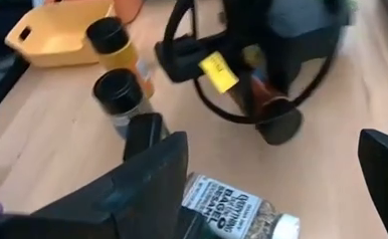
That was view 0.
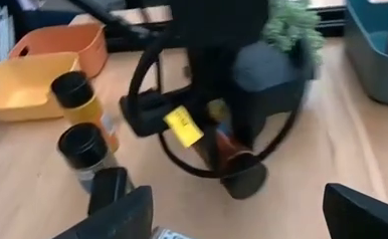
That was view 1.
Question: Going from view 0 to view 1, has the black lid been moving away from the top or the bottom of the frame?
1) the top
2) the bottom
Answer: 1

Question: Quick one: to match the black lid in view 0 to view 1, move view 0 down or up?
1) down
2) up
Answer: 1

